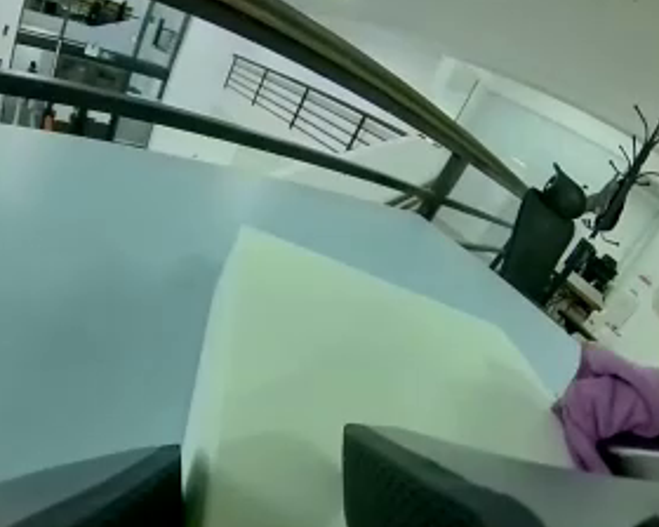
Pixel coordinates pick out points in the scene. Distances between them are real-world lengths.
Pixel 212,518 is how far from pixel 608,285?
roughly 3794 millimetres
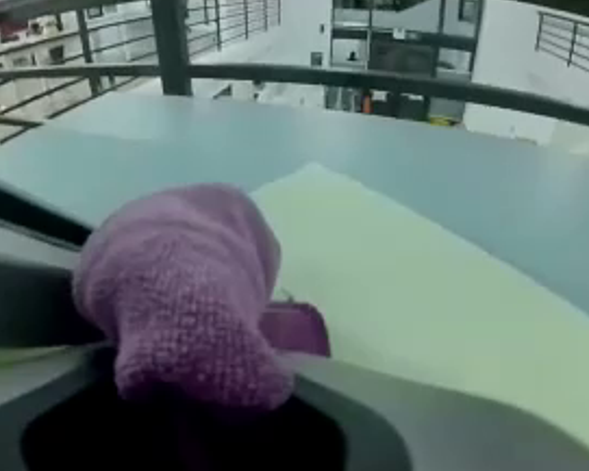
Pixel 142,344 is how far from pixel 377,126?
roughly 414 millimetres
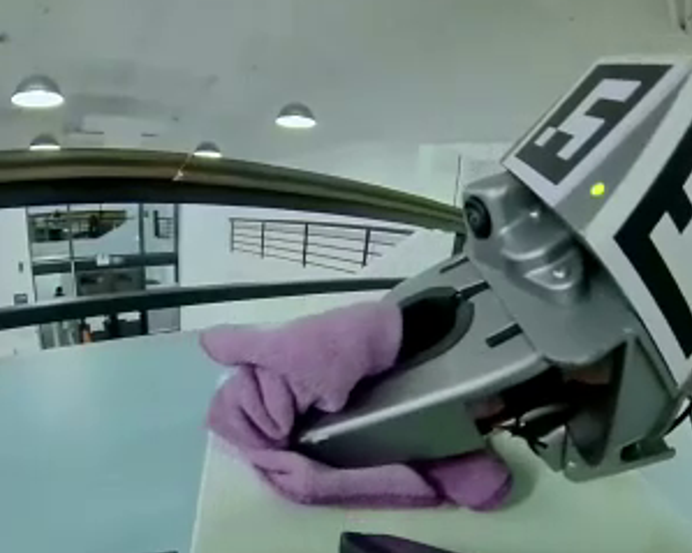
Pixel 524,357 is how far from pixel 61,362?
roughly 399 millimetres
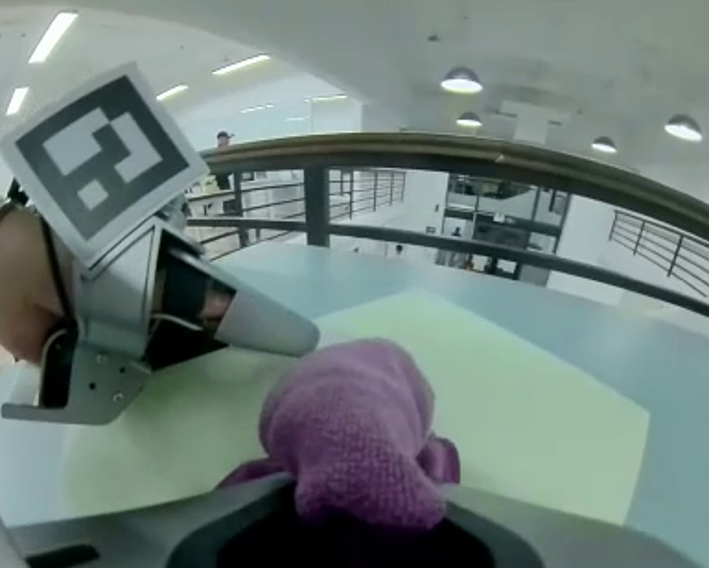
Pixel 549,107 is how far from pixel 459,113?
roughly 1764 millimetres
